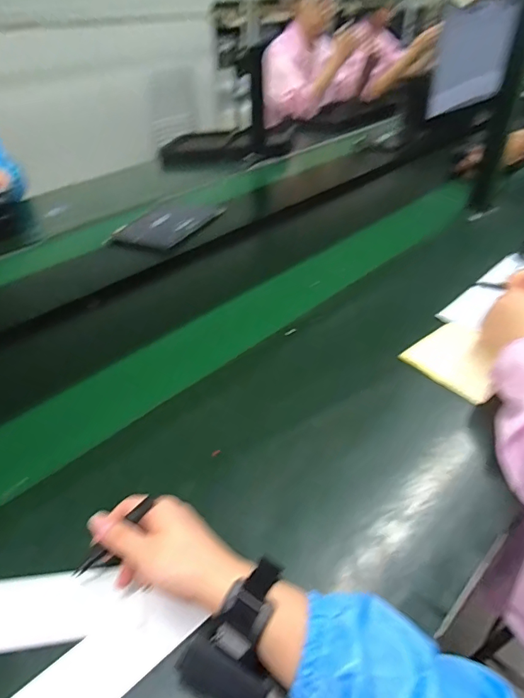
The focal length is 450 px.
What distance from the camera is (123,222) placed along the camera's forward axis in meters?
1.07

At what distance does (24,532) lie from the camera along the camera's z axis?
437mm

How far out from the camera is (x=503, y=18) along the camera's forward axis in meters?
1.22

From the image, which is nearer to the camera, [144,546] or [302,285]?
[144,546]

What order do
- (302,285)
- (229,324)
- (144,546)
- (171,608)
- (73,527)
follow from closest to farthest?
(144,546), (171,608), (73,527), (229,324), (302,285)

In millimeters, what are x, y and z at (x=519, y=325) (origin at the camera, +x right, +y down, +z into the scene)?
(343, -31, 618)

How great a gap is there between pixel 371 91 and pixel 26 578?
2.32 meters

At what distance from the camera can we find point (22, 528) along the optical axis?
0.44 m

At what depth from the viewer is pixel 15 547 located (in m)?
0.43

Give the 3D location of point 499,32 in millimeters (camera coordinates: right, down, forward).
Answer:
(611, -817, 1226)

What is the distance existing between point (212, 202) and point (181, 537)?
3.108 ft

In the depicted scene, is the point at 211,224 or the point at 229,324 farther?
the point at 211,224

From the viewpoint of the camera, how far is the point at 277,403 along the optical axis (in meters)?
0.58

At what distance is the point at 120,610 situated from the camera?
1.277 ft

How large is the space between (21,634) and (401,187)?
4.255 feet

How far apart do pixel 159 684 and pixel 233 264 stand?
733mm

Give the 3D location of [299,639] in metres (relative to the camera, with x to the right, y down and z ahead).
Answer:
(0.027, 0.210, 0.318)

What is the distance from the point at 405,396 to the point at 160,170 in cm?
130.3

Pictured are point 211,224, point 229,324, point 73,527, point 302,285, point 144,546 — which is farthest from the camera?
point 211,224

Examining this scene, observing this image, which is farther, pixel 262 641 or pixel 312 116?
pixel 312 116

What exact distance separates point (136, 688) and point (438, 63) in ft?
5.20

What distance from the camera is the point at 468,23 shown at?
4.145 ft

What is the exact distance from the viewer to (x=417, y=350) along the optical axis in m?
0.66
